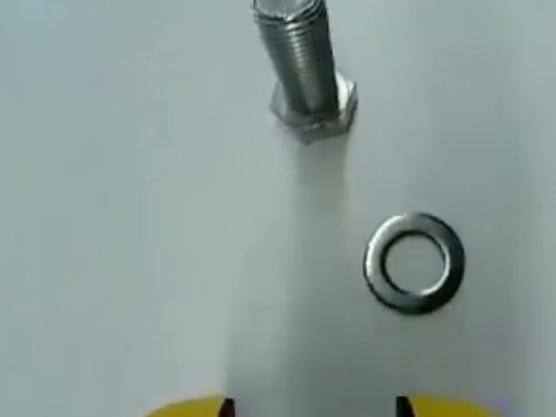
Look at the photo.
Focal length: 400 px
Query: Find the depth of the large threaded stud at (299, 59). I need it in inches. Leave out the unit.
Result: 4.5
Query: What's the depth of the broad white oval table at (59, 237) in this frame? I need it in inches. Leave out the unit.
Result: 6.9
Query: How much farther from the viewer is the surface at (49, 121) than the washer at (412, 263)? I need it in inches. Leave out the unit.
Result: 2.0
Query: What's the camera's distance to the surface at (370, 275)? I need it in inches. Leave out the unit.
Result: 5.6
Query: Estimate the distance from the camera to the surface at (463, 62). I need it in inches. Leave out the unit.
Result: 6.1
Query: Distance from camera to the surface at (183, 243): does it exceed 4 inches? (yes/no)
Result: Yes.
